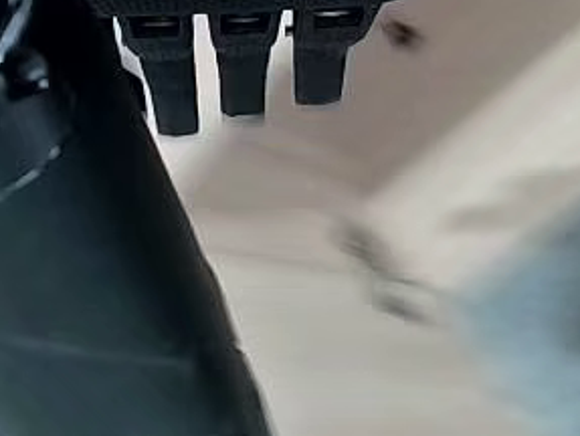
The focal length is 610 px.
Query: What's the camera depth reading for the surface at [126, 408]?
(a) 72 mm (b) 282 mm (c) 143 mm (d) 559 mm
Result: a
Query: Is it the case that the surface at [227, 358] is closer to the camera than the surface at [556, 122]?
(a) Yes (b) No
Result: a
Query: Can you tell how far the surface at [164, 386] is from the camera?
(a) 33 mm (b) 15 mm (c) 72 mm
Result: c
Query: So how far is the surface at [89, 330] from the surface at [227, 358]?
Result: 20 mm
Query: Estimate the camera's range to the surface at [154, 172].
(a) 68 mm (b) 33 mm
Result: a
Query: Need depth of the surface at [89, 330] from the camera.
(a) 23 mm (b) 65 mm (c) 38 mm (d) 111 mm
Result: b
Query: At what distance from the camera does the surface at [83, 233] appear?
(a) 101 mm (b) 60 mm (c) 21 mm (d) 36 mm
Result: b
